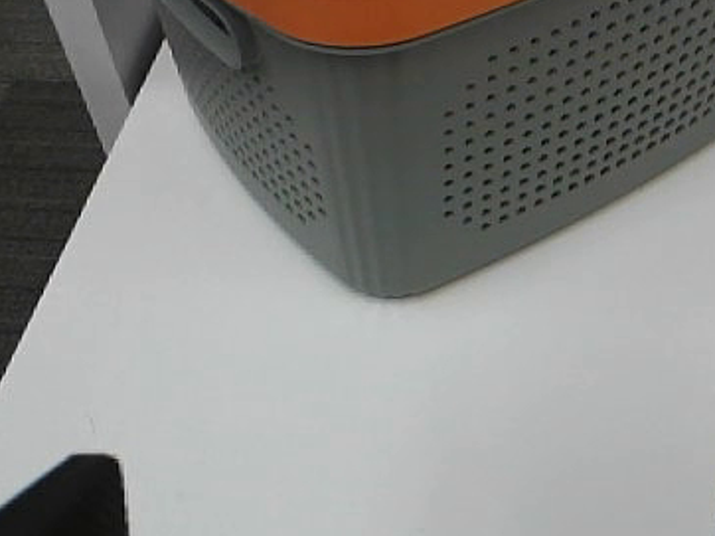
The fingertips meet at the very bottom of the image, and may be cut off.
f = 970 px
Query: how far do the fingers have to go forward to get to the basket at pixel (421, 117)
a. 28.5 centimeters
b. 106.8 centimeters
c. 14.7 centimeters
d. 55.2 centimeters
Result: a.
